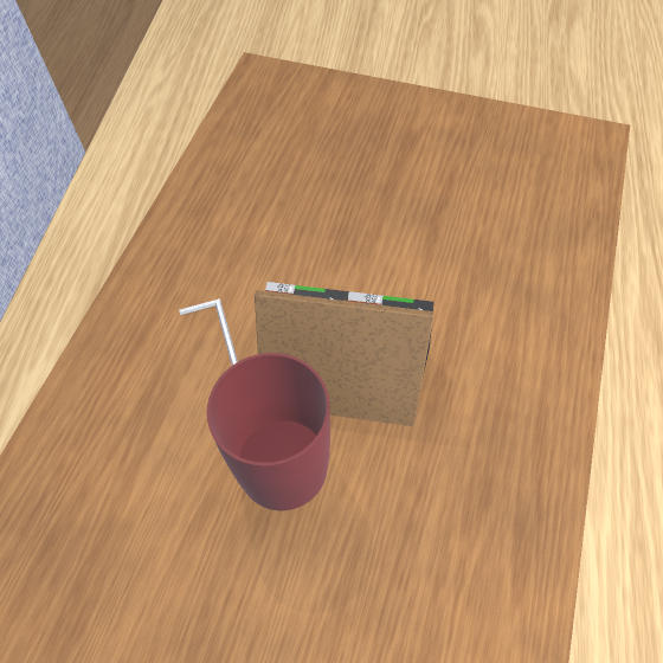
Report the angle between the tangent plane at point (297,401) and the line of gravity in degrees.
approximately 2 deg
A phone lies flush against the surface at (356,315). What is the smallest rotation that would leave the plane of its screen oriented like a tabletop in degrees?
approximately 71 deg
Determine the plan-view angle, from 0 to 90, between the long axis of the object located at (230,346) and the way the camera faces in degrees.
approximately 16 deg
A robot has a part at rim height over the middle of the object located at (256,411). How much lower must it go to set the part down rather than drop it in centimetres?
approximately 7.4 cm
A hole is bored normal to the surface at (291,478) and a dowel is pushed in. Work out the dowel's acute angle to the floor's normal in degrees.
approximately 89 deg
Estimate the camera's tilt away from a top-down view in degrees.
approximately 31 deg
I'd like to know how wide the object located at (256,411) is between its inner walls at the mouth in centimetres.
approximately 5.4 cm
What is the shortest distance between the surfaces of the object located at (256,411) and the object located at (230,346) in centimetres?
approximately 2.4 cm
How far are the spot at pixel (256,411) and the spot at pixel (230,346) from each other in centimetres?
approximately 6.5 cm
